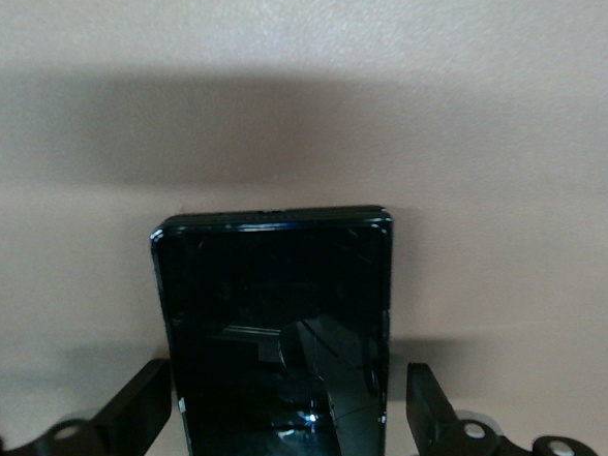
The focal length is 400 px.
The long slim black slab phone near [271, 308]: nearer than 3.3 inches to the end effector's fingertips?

Yes.

